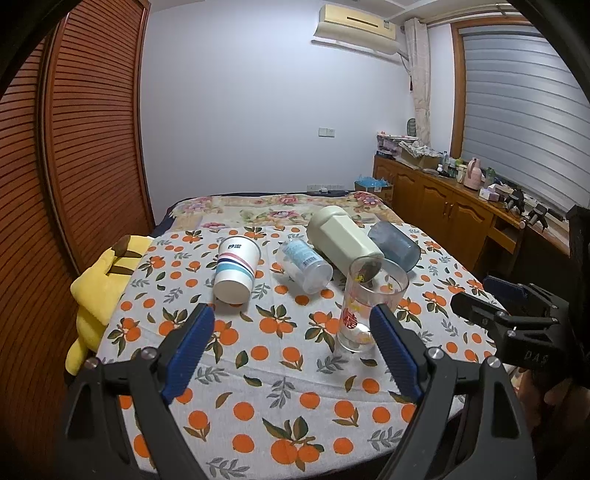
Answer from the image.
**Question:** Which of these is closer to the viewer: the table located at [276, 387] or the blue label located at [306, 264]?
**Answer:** The table.

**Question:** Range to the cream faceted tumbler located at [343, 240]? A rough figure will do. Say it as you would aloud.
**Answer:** Thirty-five centimetres.

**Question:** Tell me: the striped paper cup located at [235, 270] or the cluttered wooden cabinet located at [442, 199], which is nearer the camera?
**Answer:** The striped paper cup.

